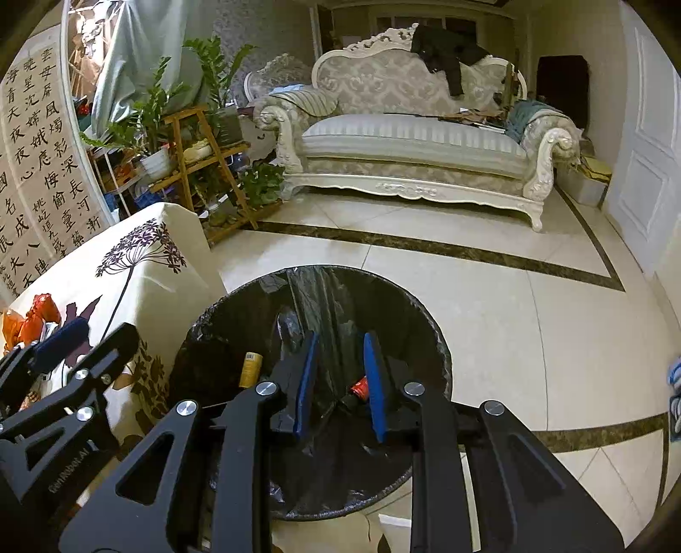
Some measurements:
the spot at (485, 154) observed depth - 1.079 m
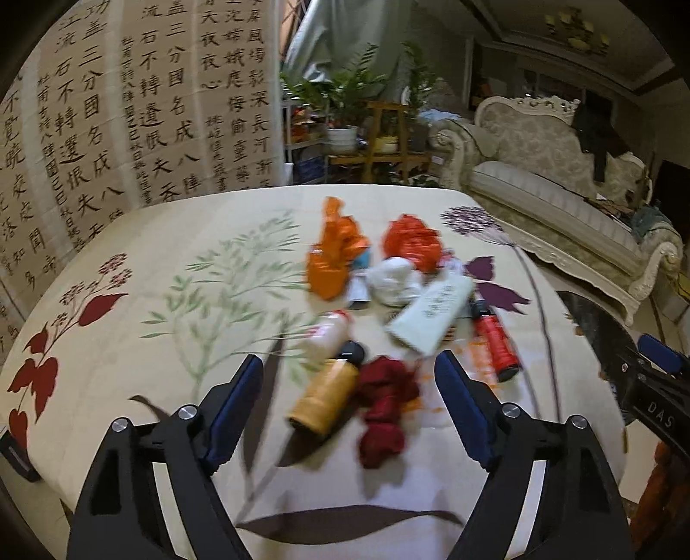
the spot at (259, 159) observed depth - 0.956 m
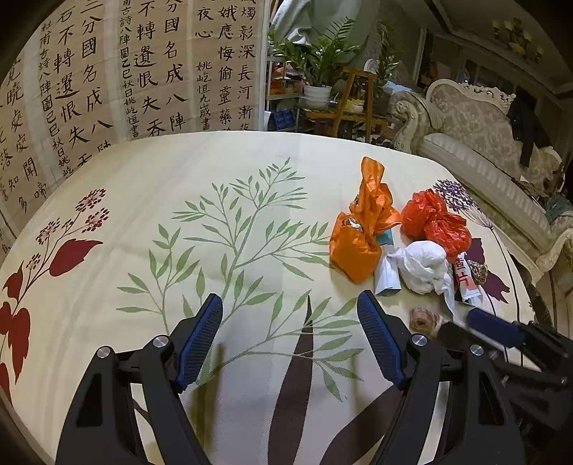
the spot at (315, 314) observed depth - 0.141 m
